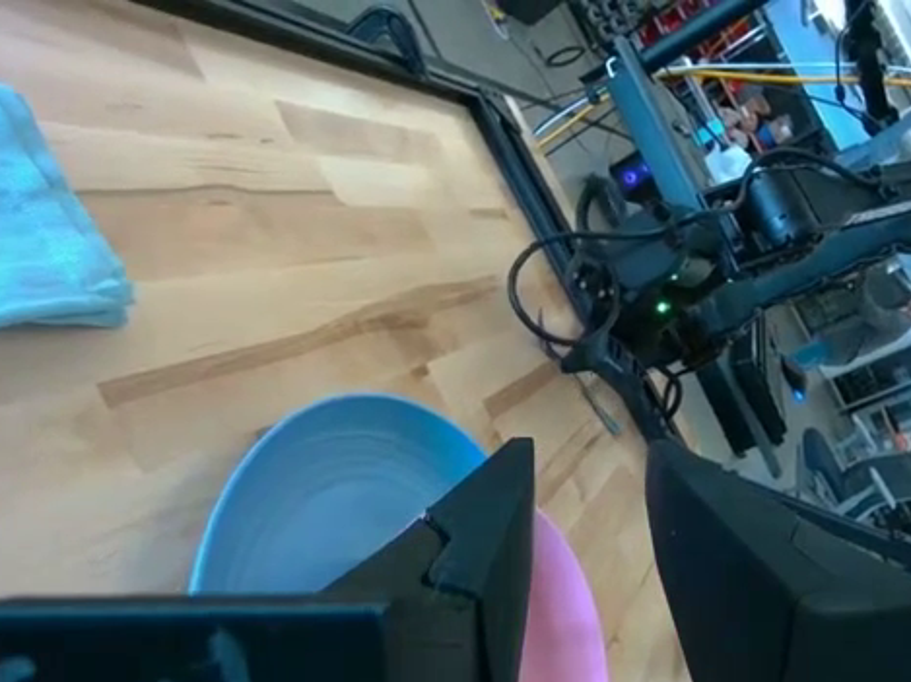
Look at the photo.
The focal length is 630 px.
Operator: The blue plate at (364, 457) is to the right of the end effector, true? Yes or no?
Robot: No.
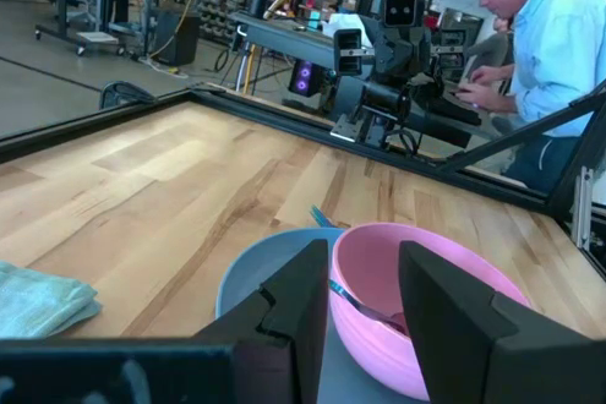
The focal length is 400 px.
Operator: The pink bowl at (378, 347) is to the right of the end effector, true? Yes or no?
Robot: Yes.
